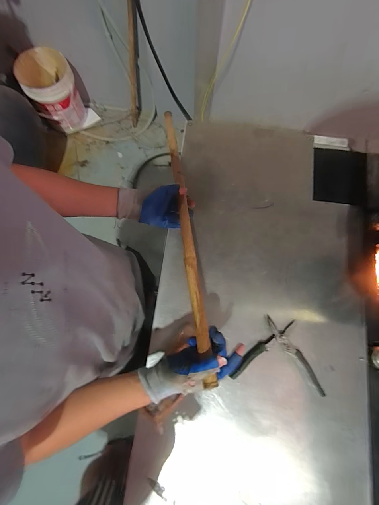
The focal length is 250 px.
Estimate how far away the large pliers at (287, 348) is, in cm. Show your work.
Edges: (230, 376), (325, 395)
Real span across the line of sight ≈ 22.7 cm
Span in pixels = √((325 - 230)² + (395 - 376)²) = 97 px
Distance = focal length × real span / span in pixels = 250 × 22.7 / 97 = 58.5 cm
